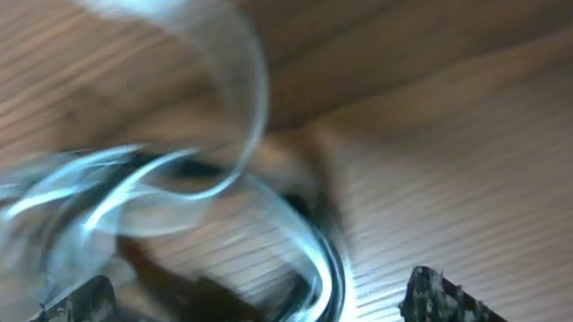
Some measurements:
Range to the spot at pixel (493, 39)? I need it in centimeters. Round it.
17cm.
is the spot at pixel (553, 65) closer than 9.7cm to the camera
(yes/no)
No.
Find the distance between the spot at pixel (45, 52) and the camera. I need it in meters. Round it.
0.20m.
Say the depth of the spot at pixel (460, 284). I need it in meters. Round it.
0.18m.
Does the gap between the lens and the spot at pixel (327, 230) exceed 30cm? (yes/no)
No.
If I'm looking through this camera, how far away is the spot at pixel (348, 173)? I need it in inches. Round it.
7in.
